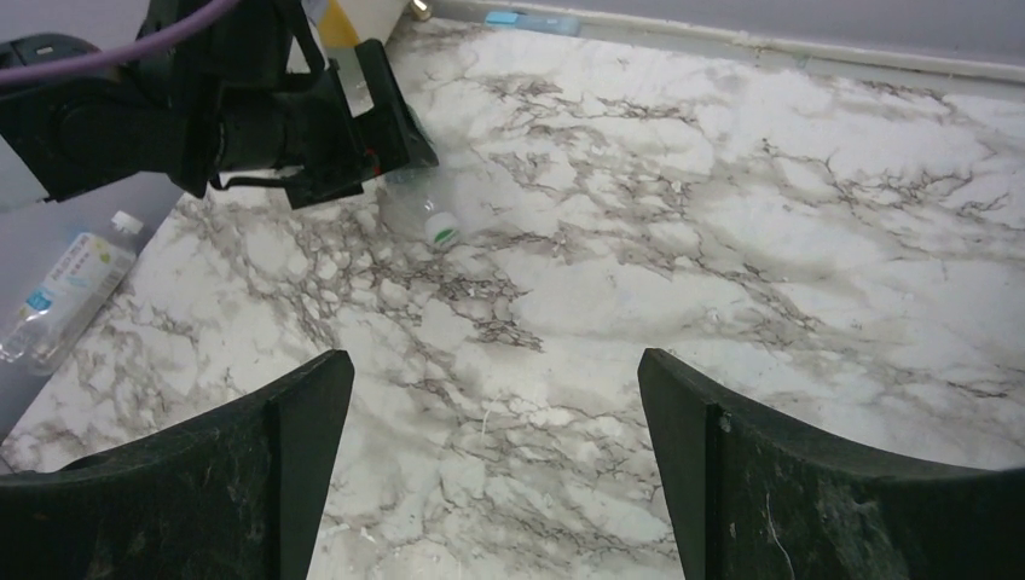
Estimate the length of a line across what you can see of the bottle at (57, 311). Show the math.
True size ≈ 20.7 cm
Edge pixels: (19, 364), (128, 214)
Size in the image = √((128 − 19)² + (364 − 214)²) = 185 px
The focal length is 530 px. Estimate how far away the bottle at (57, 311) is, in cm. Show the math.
Depth = focal length × true size / size in the image = 530 × 20.7 / 185 = 59.3 cm
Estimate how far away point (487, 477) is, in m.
0.416
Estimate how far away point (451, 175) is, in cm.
54.6
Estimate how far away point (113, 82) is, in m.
0.266
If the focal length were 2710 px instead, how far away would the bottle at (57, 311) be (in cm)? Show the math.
Depth = focal length × true size / size in the image = 2710 × 20.7 / 185 = 303.2 cm
